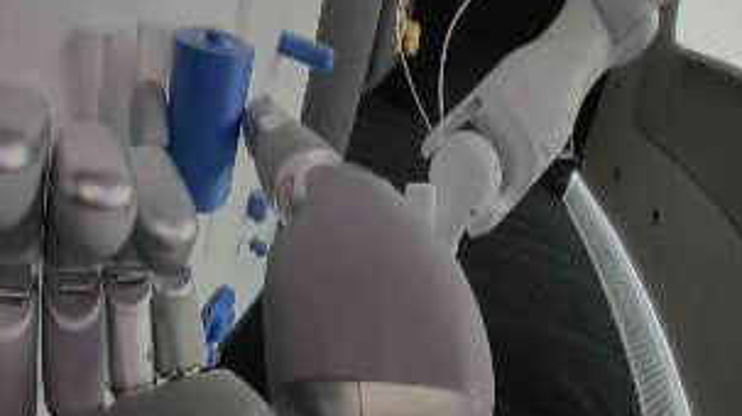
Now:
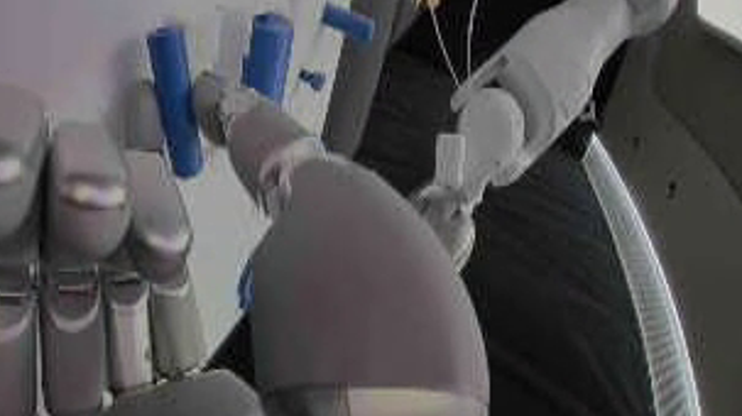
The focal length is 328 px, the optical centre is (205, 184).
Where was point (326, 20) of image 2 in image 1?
[283, 49]
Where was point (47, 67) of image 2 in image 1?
out of view
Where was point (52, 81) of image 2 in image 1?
out of view
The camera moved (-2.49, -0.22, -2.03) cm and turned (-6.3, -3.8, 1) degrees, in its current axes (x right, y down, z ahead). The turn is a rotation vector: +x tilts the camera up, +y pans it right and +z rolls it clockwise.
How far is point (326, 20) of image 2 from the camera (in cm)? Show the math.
Match in image 1: (283, 49)
Lens distortion: too large to triangulate
Estimated depth ≈ 24.3 cm
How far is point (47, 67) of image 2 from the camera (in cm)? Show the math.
Match in image 1: out of view, so can't triangulate
Estimated depth ≈ 10.1 cm
